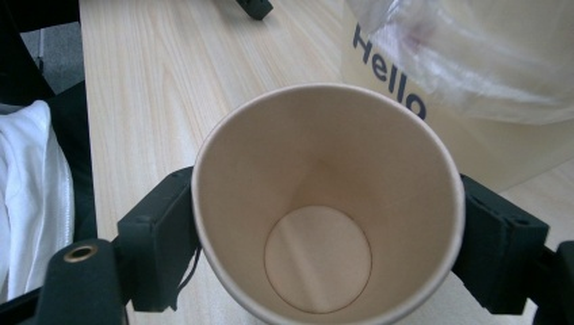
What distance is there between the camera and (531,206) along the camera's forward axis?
167mm

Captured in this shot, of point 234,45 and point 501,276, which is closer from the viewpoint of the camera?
point 501,276

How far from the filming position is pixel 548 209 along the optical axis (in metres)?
0.165

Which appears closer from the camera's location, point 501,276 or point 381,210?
point 501,276

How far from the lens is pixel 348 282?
0.408 feet

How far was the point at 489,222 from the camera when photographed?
6.5cm

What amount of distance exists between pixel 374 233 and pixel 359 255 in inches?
0.61

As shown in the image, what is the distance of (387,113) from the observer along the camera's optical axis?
8.2 cm

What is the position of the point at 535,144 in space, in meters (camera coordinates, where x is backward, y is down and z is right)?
(-0.113, -0.007, 0.096)

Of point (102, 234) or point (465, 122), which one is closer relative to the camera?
point (465, 122)

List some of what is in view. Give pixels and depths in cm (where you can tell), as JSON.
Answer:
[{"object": "cup", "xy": [325, 202], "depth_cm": 15.2}, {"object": "printed tub", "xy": [433, 102]}]

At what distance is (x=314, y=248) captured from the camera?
0.140 m

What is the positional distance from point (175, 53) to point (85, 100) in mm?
130

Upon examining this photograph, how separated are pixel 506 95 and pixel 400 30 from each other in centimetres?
4.1

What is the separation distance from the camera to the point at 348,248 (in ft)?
0.450

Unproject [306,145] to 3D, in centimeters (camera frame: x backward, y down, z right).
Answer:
(-10.3, -0.6, 0.7)

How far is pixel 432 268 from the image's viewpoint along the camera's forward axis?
6.6cm

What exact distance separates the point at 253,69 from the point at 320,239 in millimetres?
155
